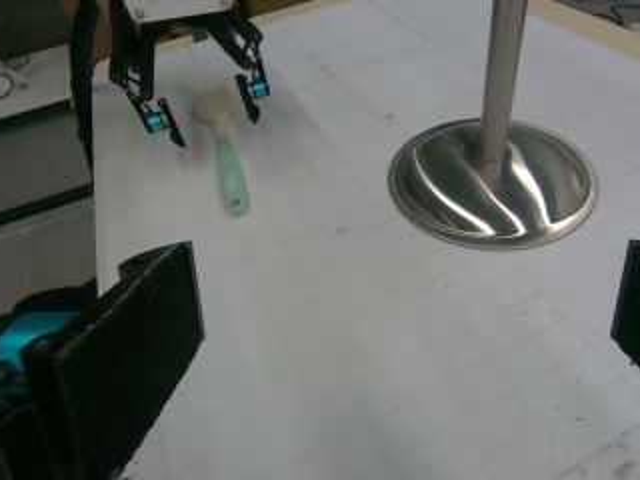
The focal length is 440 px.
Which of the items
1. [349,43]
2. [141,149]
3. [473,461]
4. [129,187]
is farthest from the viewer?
[349,43]

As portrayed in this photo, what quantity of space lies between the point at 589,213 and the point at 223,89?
0.37m

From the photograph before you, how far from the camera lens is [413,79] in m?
0.43

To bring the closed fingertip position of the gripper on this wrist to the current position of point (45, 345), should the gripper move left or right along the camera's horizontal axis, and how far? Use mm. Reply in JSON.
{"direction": "left", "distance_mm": 54}

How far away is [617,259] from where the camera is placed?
0.24 metres

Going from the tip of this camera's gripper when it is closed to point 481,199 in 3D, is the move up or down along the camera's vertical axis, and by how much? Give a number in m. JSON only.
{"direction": "up", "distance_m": 0.034}

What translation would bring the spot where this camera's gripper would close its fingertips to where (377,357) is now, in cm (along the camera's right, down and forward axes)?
(1.1, 5.6, 11.8)

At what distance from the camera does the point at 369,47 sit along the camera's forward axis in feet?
1.62

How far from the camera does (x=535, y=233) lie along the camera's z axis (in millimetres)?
261

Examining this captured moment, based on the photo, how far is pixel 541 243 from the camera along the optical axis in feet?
0.85

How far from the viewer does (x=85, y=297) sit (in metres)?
0.47

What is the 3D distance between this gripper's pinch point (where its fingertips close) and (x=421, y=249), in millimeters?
171

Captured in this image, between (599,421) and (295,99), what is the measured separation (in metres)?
0.37

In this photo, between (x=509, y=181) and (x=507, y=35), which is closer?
(x=507, y=35)

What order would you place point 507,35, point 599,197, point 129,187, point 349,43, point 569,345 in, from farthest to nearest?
point 349,43 → point 129,187 → point 599,197 → point 507,35 → point 569,345

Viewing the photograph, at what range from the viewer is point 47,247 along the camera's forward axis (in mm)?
1343

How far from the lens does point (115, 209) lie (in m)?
0.36

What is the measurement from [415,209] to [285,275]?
9.9 cm

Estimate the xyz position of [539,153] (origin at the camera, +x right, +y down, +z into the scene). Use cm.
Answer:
(16.3, -6.5, 31.0)

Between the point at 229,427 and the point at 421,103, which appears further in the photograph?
the point at 421,103

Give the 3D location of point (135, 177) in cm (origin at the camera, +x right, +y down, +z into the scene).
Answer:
(-15.7, -5.4, 38.7)

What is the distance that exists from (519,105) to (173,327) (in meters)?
0.38

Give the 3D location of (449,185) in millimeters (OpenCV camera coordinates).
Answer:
(92, -39, 303)

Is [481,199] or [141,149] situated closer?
[481,199]

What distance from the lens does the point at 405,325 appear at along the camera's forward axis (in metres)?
0.24

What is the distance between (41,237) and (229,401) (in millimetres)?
1398

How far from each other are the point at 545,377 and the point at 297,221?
186mm
